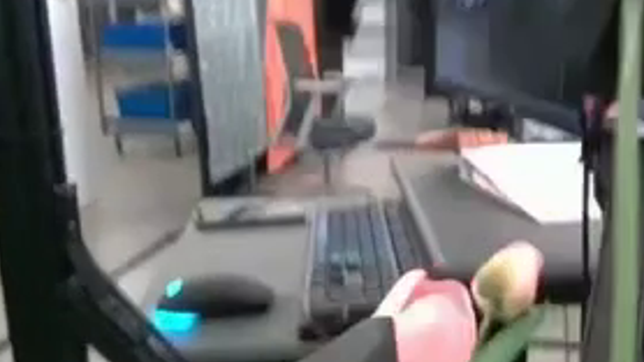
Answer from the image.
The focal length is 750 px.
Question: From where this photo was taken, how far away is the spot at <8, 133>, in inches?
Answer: 19.3 inches

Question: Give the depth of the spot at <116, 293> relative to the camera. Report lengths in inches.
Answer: 20.5 inches

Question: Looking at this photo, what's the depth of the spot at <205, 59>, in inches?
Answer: 148.5 inches

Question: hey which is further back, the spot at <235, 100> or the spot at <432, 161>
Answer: The spot at <235, 100>

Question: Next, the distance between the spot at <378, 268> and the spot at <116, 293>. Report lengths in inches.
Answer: 16.7 inches

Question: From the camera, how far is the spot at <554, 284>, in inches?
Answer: 29.8 inches

